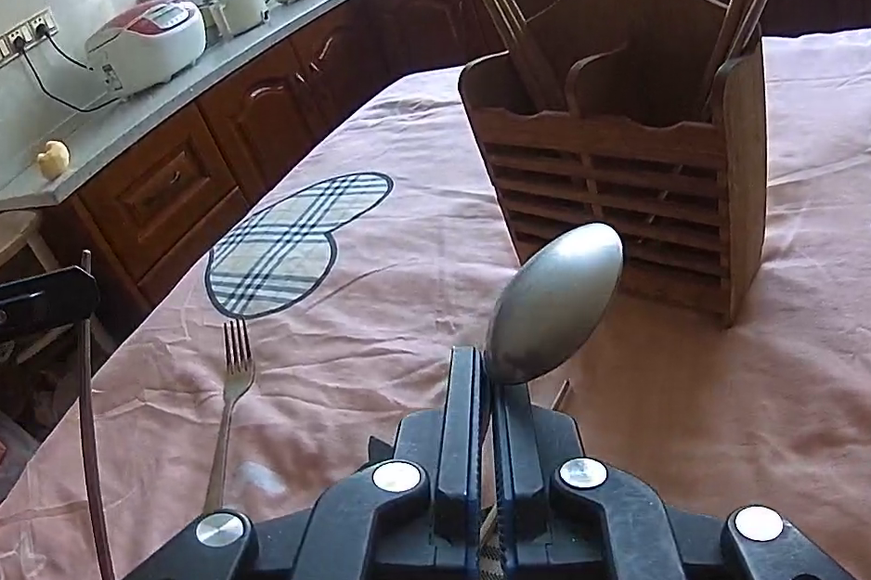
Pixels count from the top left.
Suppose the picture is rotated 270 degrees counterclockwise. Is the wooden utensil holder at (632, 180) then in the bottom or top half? bottom
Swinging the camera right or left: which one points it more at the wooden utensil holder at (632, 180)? right
